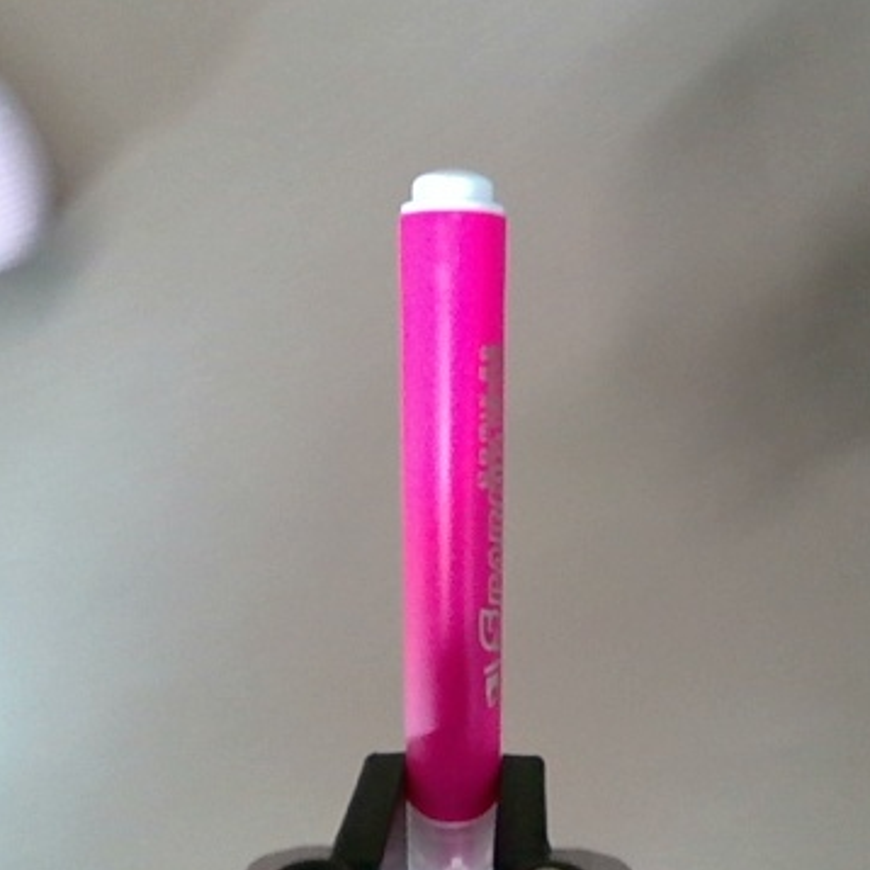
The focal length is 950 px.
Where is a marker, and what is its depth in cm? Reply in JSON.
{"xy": [450, 219], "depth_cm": 12.5}
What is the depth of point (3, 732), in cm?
50.8
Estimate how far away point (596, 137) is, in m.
0.232
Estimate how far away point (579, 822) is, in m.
0.402
